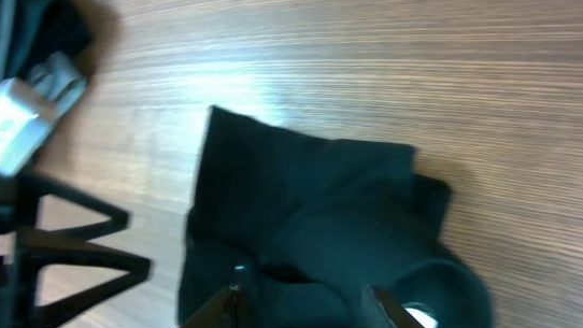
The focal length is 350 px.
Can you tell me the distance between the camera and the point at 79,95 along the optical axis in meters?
0.448

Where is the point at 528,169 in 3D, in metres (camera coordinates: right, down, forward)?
(0.152, 0.004, 0.216)

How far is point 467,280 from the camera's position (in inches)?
6.90

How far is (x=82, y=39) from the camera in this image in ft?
1.449

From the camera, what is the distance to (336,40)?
0.952 feet

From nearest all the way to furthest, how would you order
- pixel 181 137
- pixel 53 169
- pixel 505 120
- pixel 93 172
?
1. pixel 505 120
2. pixel 181 137
3. pixel 93 172
4. pixel 53 169

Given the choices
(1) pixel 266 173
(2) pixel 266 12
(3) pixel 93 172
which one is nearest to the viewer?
(1) pixel 266 173

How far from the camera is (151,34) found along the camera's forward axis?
0.398 m

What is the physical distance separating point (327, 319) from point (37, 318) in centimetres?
16.5

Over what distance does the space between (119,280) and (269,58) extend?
0.215 meters

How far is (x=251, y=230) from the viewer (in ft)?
0.905

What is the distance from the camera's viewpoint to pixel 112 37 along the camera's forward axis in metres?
0.431

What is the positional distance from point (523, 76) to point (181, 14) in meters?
0.328

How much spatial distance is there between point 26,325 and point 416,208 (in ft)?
0.769

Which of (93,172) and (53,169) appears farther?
(53,169)

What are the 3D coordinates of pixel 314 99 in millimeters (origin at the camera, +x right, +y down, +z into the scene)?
(20, -54, 293)

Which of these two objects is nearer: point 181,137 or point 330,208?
point 330,208

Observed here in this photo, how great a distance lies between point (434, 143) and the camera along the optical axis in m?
0.245

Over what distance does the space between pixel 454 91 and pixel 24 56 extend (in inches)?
17.64

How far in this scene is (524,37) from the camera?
22.6cm

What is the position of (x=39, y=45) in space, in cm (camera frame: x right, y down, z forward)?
(-28.6, -13.4, 40.6)

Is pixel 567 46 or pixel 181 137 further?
pixel 181 137

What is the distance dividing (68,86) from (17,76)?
0.048 metres
